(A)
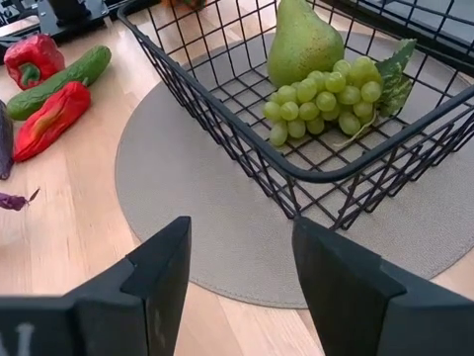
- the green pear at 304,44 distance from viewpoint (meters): 0.284
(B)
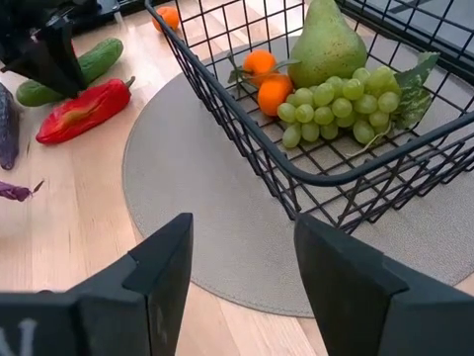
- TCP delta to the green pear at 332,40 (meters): right 0.089, then up 0.073, then forward 0.209
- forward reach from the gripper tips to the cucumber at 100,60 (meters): 0.372
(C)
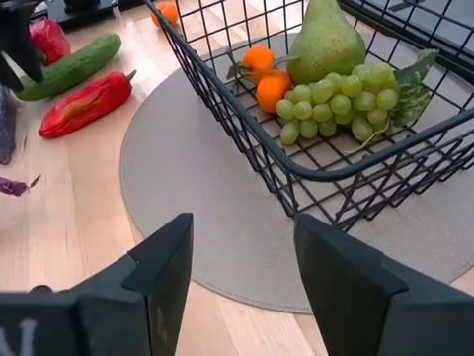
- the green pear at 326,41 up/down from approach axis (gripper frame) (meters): up 0.072
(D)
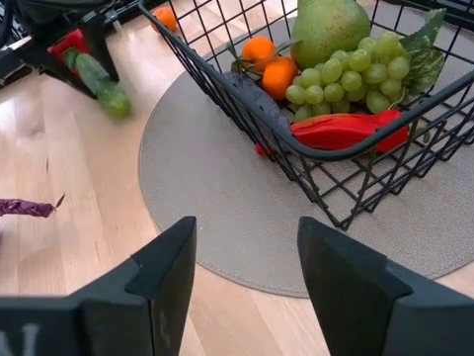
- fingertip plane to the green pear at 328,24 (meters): 0.236
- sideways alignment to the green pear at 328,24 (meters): right 0.093
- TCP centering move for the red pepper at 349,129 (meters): right 0.097, then up 0.002
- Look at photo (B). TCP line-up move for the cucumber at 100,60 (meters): left 0.175, then up 0.056
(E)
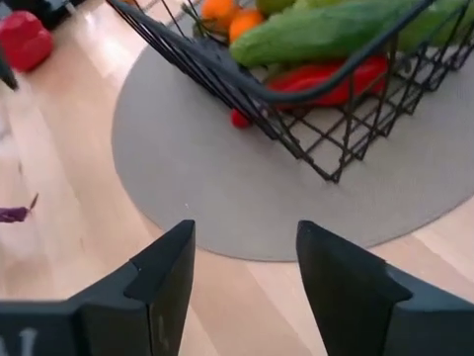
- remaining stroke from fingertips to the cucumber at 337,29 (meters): 0.156
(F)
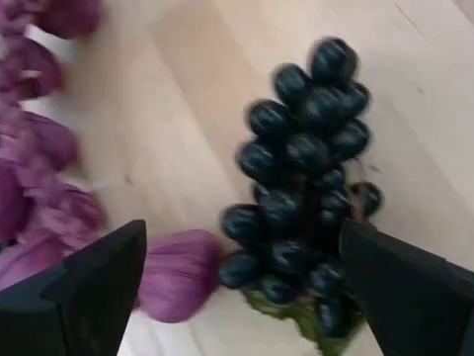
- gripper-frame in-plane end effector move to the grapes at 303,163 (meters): right 0.021, then up 0.019
